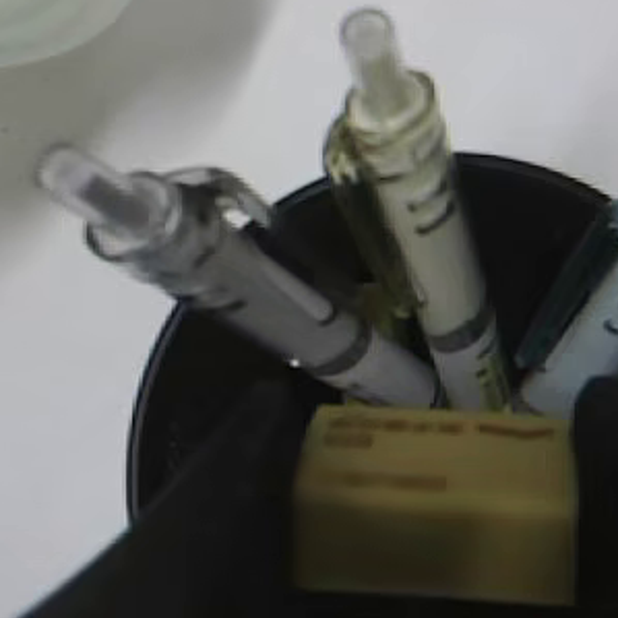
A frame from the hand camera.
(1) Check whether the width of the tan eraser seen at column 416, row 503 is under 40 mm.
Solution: Yes
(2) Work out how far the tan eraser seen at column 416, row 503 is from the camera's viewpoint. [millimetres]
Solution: 106 mm
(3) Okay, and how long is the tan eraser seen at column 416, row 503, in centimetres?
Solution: 2.9 cm
